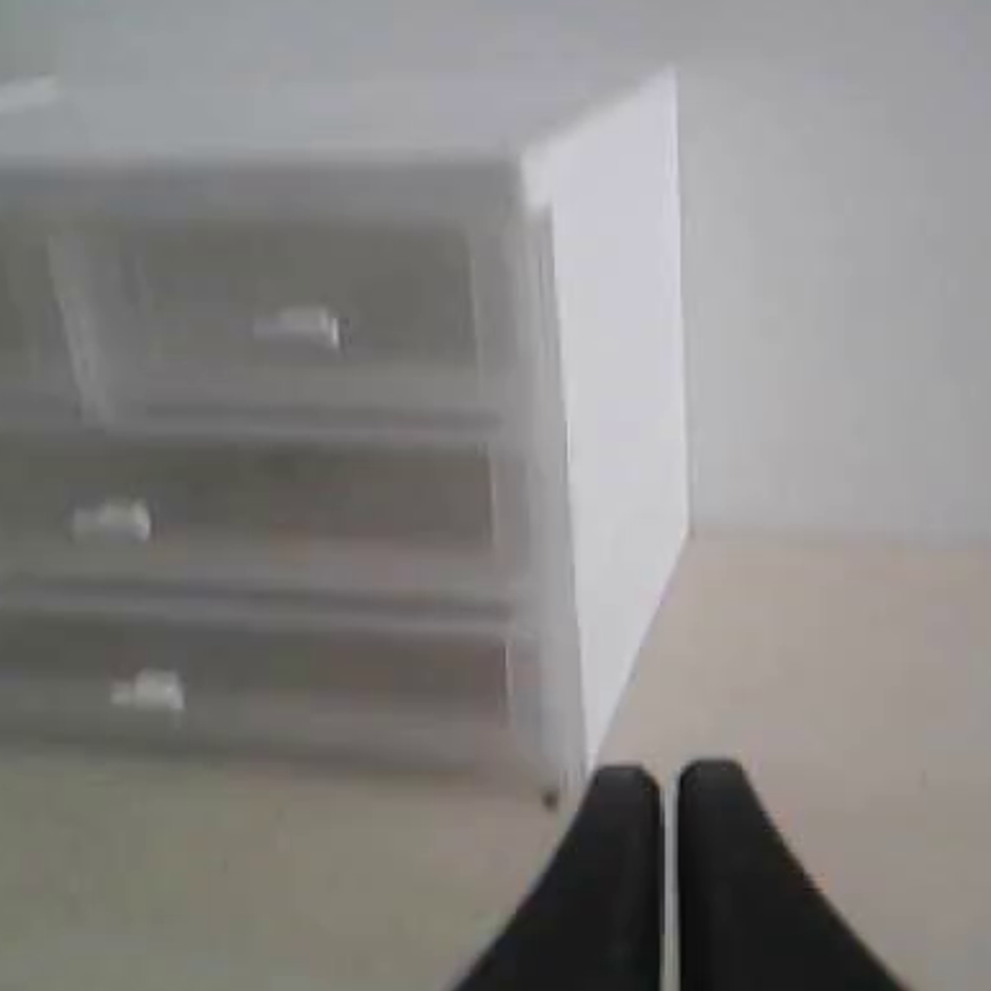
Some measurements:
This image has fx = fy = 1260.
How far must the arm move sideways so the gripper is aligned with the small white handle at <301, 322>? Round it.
Left by 13 cm

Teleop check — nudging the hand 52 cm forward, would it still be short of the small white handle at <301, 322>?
No

